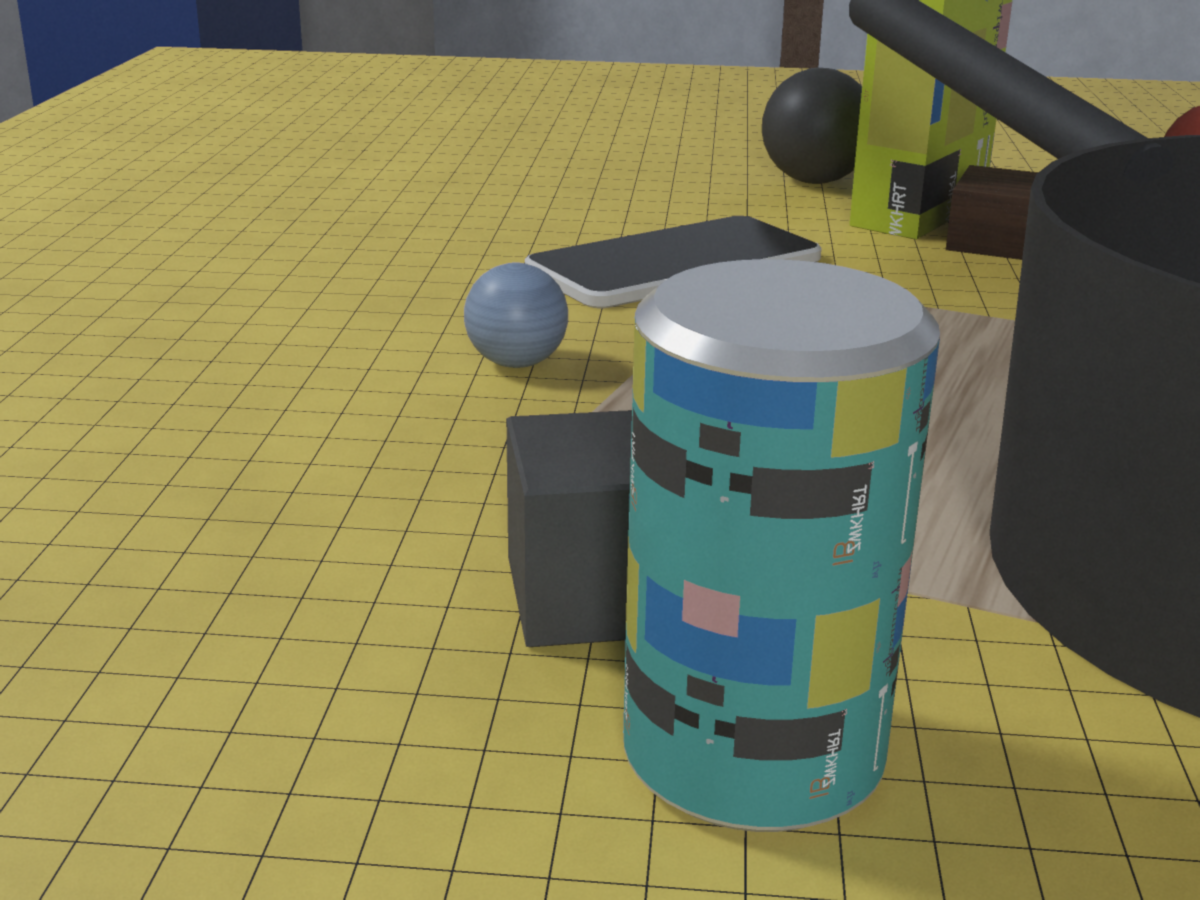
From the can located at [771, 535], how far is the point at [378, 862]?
11.9 cm
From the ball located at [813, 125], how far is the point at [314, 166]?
30.1 cm
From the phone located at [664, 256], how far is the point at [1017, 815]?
40.7 cm
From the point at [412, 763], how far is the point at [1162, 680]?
20.0 cm
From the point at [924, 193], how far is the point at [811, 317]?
47.8 cm
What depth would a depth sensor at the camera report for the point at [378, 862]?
32.9 cm
